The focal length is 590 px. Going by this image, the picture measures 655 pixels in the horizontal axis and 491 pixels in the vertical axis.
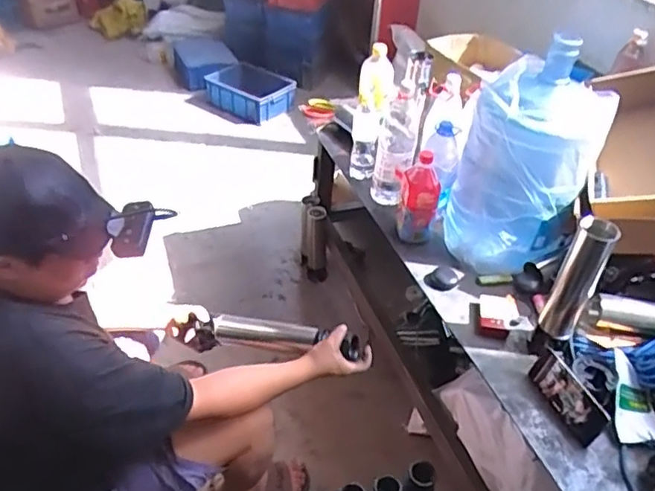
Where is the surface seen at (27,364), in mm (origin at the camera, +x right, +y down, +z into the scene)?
(-459, 181, 897)

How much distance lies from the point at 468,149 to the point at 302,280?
1.10m

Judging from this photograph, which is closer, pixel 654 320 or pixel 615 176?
pixel 654 320

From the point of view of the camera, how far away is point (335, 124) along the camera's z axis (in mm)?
1885

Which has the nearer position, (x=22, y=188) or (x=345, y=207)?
(x=22, y=188)

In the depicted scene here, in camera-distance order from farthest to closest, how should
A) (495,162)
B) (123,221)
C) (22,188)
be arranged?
(495,162)
(123,221)
(22,188)

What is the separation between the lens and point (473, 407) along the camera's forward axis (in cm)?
144.4

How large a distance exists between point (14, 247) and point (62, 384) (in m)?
0.22

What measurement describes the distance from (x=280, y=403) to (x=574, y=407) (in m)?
0.85

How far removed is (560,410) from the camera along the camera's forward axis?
3.408 feet

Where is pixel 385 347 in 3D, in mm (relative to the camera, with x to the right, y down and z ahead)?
(183, 324, 1860)

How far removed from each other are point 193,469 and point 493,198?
2.684ft

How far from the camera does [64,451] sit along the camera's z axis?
95.7 centimetres

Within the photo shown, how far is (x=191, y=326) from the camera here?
1.29m

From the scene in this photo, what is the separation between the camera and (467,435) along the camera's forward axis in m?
1.43

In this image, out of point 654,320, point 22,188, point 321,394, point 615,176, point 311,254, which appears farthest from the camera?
point 311,254

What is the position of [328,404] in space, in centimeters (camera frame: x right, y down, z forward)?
(0.3, 45.0, 166.3)

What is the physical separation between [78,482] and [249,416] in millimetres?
308

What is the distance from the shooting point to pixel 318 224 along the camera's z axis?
2.09 metres

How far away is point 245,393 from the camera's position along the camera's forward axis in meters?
1.07

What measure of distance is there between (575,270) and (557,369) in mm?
180

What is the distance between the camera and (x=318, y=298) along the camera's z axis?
7.070 feet

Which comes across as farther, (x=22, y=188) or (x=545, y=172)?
(x=545, y=172)
